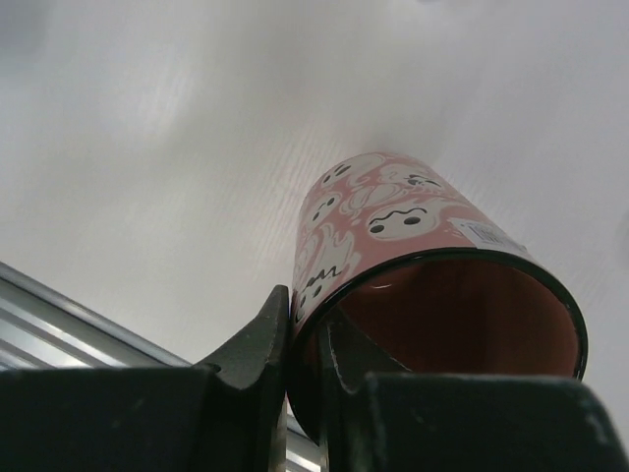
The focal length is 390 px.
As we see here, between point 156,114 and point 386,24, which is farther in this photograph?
point 156,114

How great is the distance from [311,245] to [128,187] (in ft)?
0.711

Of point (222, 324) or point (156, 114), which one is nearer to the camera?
point (156, 114)

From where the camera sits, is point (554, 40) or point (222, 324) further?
point (222, 324)

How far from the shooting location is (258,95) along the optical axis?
26.7 cm

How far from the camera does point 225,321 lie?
311 mm

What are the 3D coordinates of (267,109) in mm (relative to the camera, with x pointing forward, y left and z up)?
(268, 33, 90)

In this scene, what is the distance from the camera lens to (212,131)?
0.277 metres

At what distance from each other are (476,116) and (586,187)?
0.287ft

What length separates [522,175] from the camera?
0.257 metres

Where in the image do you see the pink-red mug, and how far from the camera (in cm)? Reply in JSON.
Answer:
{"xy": [393, 221], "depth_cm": 11.3}

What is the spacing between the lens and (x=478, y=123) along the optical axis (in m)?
0.253

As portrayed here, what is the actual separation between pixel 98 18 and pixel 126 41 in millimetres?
25

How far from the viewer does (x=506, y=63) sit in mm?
243

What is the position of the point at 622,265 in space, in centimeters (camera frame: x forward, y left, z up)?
(26.2, -21.2, -1.8)

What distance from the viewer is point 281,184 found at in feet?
0.916

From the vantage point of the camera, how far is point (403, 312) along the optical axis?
0.182 m

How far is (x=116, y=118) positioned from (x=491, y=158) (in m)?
0.270
